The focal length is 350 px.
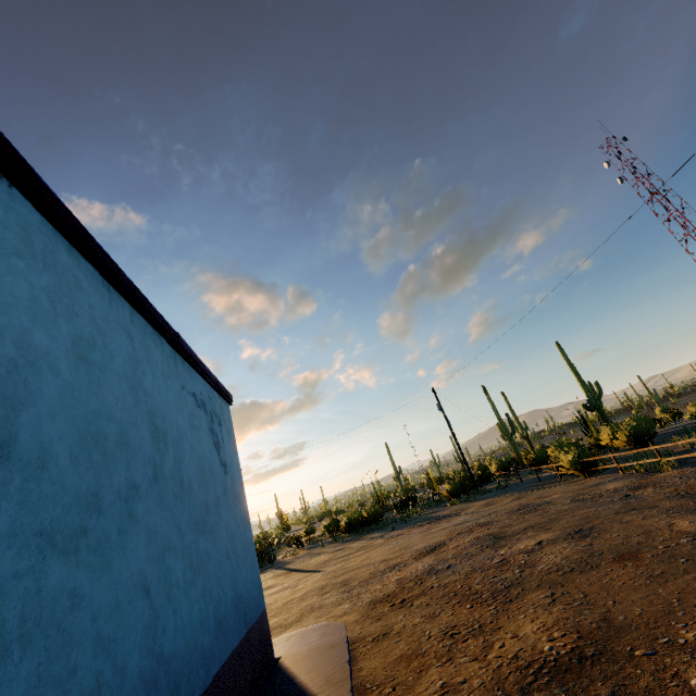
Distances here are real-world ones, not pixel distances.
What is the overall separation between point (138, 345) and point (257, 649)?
491 centimetres

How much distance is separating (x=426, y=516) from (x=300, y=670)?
19358 mm

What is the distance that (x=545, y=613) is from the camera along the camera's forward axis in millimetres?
4363

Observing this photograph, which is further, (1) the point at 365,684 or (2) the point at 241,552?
(2) the point at 241,552

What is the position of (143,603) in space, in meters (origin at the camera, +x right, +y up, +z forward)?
(-1.67, -2.08, 2.84)

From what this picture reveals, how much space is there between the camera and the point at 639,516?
23.5 feet

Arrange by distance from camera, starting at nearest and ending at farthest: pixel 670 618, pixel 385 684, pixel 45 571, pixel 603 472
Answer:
pixel 45 571 → pixel 670 618 → pixel 385 684 → pixel 603 472

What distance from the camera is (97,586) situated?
2.39 metres

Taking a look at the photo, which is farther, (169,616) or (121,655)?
(169,616)

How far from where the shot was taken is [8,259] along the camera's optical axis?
2.40m

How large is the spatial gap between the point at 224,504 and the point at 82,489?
353 cm

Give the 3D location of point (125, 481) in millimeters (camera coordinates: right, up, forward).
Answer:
(-1961, -1175, 3068)

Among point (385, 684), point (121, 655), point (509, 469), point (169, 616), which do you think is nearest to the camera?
point (121, 655)

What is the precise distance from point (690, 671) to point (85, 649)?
4369 millimetres

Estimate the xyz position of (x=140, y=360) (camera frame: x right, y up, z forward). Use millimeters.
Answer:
(-2407, -145, 4043)

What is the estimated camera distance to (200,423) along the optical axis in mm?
5594

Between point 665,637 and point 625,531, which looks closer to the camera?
point 665,637

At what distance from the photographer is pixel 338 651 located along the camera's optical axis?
5.44m

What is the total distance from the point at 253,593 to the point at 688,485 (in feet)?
34.9

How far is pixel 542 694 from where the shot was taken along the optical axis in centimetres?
303

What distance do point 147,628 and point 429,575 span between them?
6.88 m

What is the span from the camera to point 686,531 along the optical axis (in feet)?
18.1

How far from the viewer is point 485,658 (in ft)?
12.8
